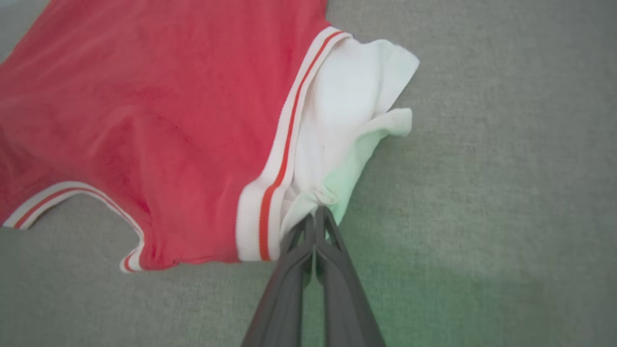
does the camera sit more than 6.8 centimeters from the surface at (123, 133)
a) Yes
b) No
a) Yes
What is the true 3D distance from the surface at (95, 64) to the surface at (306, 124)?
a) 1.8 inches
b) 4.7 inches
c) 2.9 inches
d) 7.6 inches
d) 7.6 inches
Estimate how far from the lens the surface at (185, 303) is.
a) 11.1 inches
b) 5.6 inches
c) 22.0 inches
b) 5.6 inches
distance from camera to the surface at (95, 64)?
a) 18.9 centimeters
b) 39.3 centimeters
a) 18.9 centimeters
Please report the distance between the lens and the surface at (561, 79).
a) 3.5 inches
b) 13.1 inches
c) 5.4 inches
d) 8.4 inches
c) 5.4 inches
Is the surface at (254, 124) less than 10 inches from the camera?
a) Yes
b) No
a) Yes
